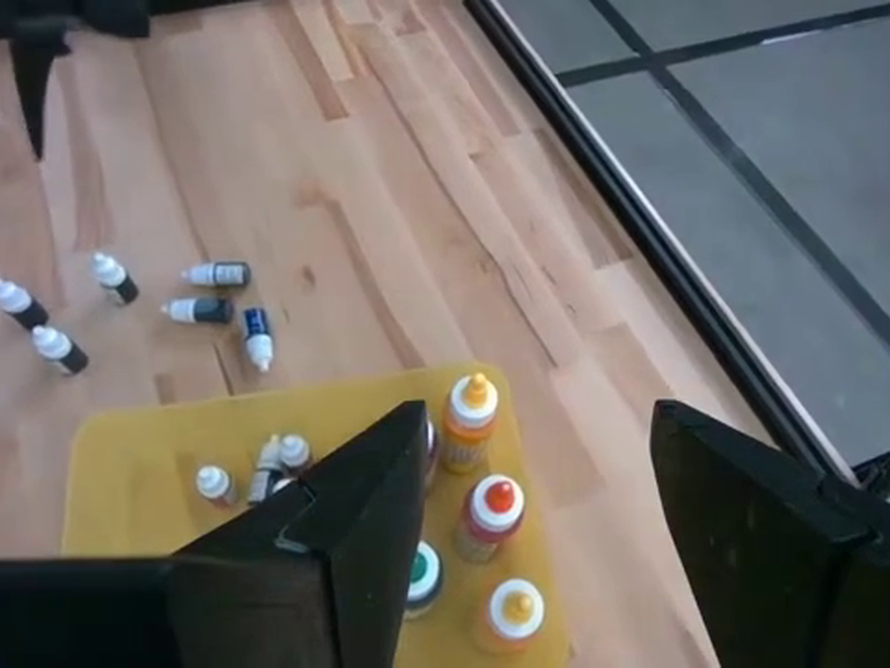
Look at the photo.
To crop away whatever lies beyond the white-capped vial seen at <216, 275>, on the side opposite the small vial seen at <56, 346>, which edge of the image would you trim, right or left?
Answer:
Right
Shove the small vial seen at <56, 346> toward the white-capped vial seen at <216, 275>: does it go left or right in this picture?
Answer:
Right
